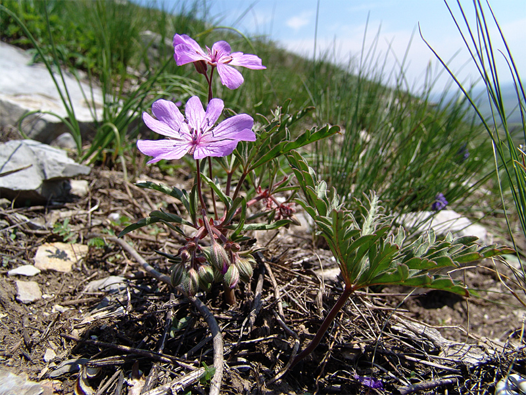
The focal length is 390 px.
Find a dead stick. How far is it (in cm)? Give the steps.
Pixel: (131, 350)
Edge pixels: (60, 334), (196, 367)
Apparent size = sqrt((196 - 60)**2 + (367 - 334)**2) = 140 px
Physical size ~ 3.8 cm
Distance from the camera = focal length * physical size / apparent size = 390 * 3.8 / 140 = 10.6 cm
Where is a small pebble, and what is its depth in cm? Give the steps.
Pixel: (24, 271)
Edge pixels: (7, 272), (39, 270)
Apparent size = sqrt((39 - 7)**2 + (272 - 270)**2) = 32 px
Physical size ~ 1.1 cm
Distance from the camera = focal length * physical size / apparent size = 390 * 1.1 / 32 = 13.4 cm
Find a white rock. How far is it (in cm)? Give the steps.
Pixel: (59, 256)
Edge pixels: (35, 260), (87, 251)
Apparent size = sqrt((87 - 35)**2 + (260 - 251)**2) = 53 px
Physical size ~ 1.9 cm
Distance from the camera = focal length * physical size / apparent size = 390 * 1.9 / 53 = 14.0 cm
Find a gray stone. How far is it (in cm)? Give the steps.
Pixel: (444, 224)
Edge pixels: (400, 216), (490, 235)
Apparent size = sqrt((490 - 400)**2 + (235 - 216)**2) = 92 px
Physical size ~ 4.5 cm
Distance from the camera = focal length * physical size / apparent size = 390 * 4.5 / 92 = 19.1 cm
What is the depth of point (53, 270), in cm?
13.6
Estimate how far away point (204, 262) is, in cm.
10.7
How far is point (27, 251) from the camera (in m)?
0.139
